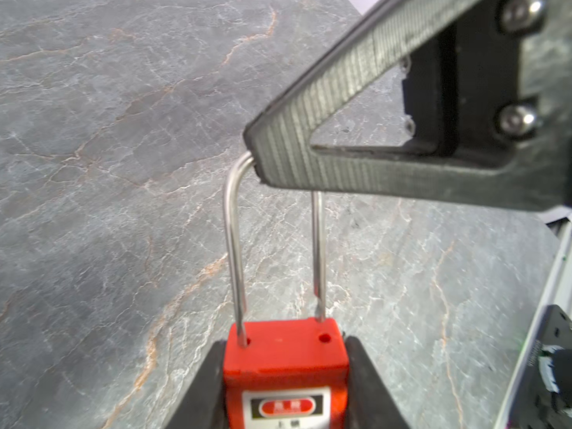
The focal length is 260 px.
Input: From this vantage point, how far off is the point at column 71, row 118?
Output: Somewhere near 10.1 in.
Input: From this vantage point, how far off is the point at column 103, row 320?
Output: Somewhere near 8.1 in.
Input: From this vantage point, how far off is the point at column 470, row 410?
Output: Somewhere near 11.3 in.
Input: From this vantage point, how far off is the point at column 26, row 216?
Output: Somewhere near 8.4 in.
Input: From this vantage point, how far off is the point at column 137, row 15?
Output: Somewhere near 13.3 in.
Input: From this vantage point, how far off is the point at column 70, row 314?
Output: Somewhere near 7.9 in.
